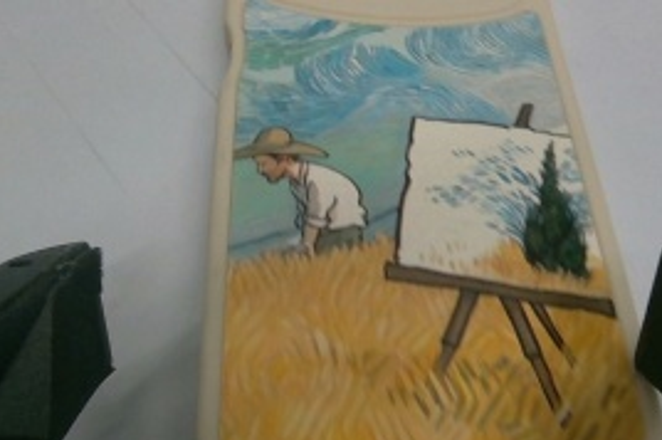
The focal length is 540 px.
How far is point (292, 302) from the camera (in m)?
0.098
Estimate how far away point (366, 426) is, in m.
0.090
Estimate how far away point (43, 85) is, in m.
0.131
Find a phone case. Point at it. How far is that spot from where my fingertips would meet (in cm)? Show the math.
Where the fingertips would meet: at (370, 273), depth ≈ 10.8 cm
Phone case: at (428, 396), depth ≈ 9.2 cm
Ahead = object depth − fingertip depth = 9.2 − 10.8 = -1.6 cm
Right of the fingertips ≈ 0.9 cm
Down from the fingertips ≈ 2.2 cm
Total distance = √(ahead² + right² + down²) = √((-1.6)² + 0.9² + 2.2²) = 2.9 cm
